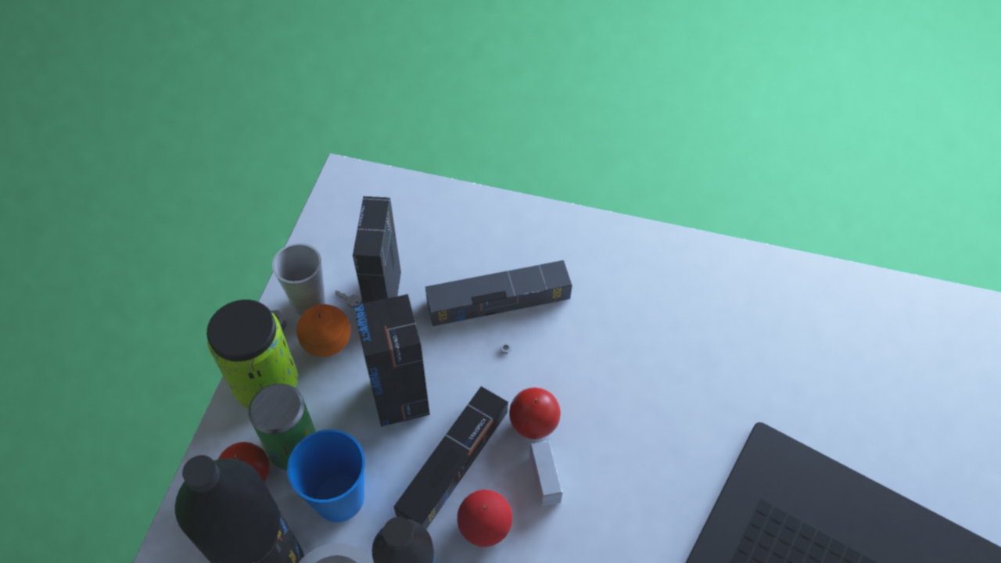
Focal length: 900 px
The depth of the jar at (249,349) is 1.08 metres.
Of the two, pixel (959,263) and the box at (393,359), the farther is pixel (959,263).
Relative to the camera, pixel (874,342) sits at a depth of 1.27 metres.
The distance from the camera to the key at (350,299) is 1.29 metres.
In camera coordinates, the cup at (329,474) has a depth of 1.14 metres.
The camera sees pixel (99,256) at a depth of 2.31 metres.
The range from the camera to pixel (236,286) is 2.26 metres.
